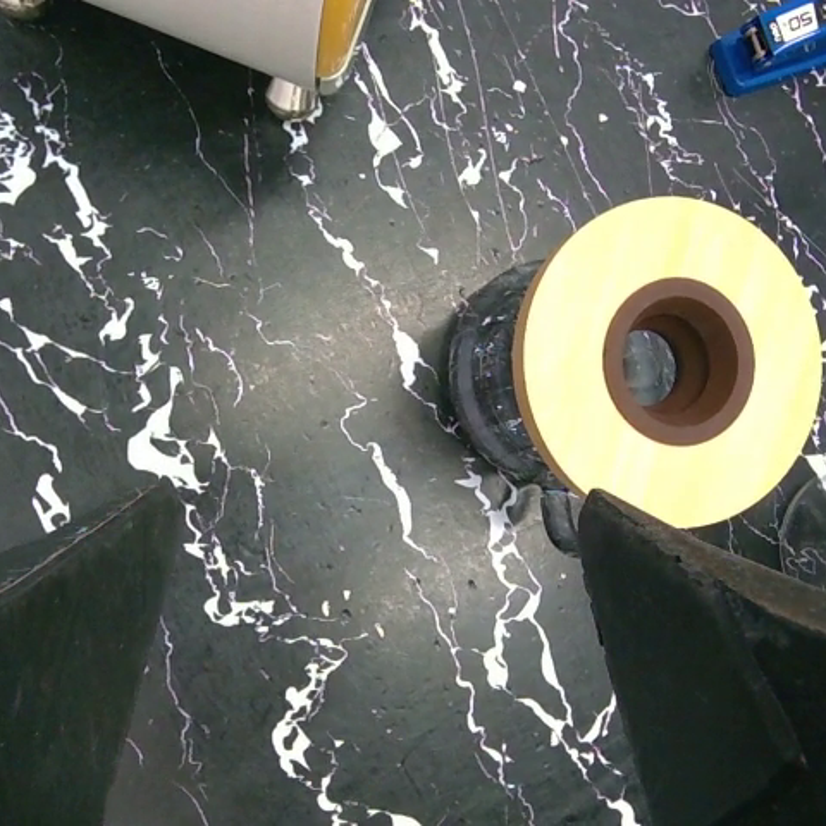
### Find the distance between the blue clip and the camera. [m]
0.341

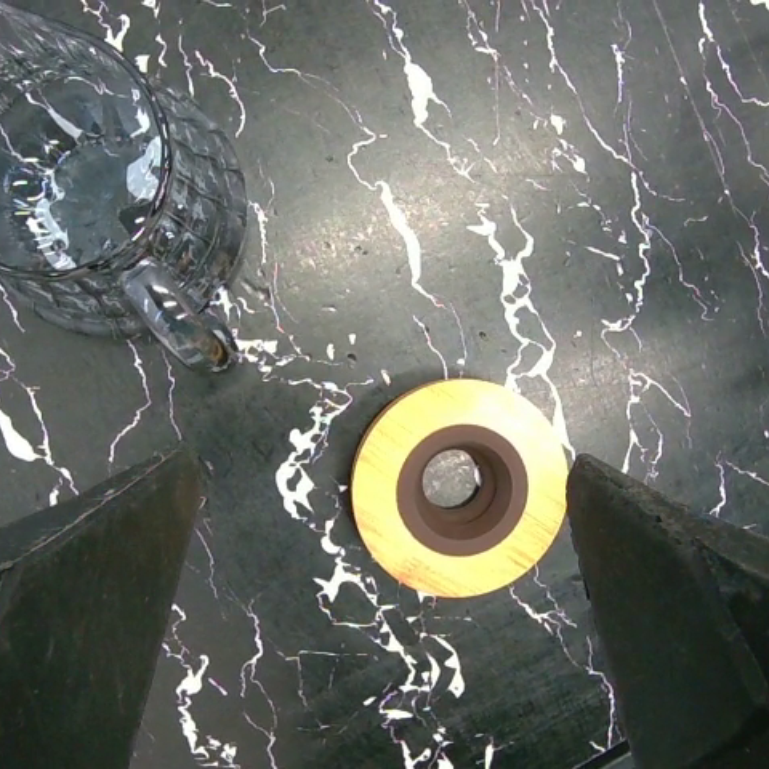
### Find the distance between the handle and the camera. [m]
0.211

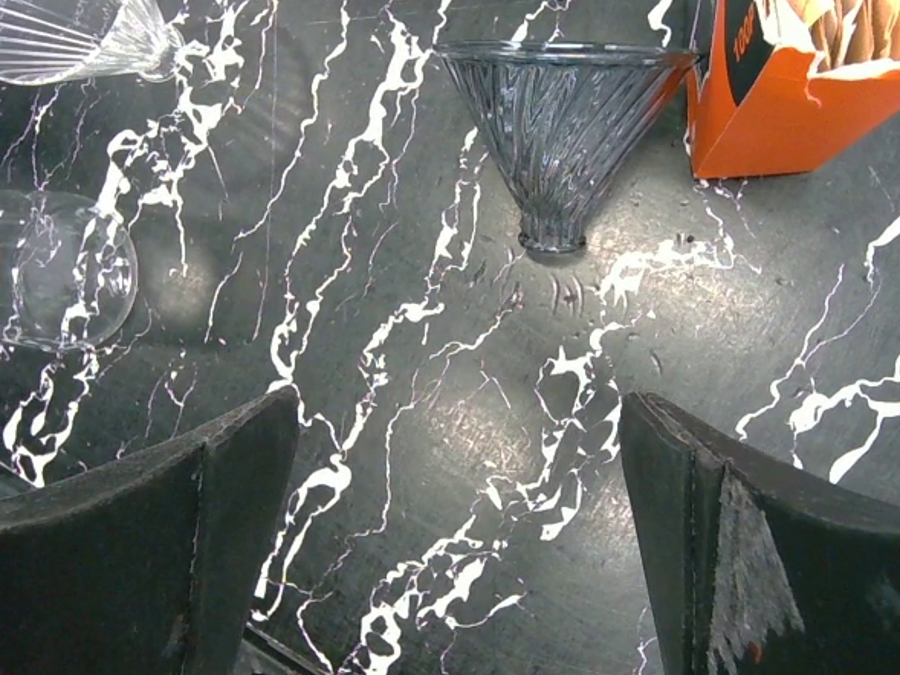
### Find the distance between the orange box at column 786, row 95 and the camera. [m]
0.177

